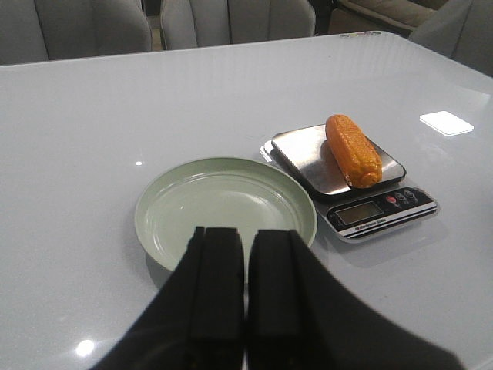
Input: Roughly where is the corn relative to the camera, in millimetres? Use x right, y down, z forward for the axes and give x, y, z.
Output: (126, -9, 427)
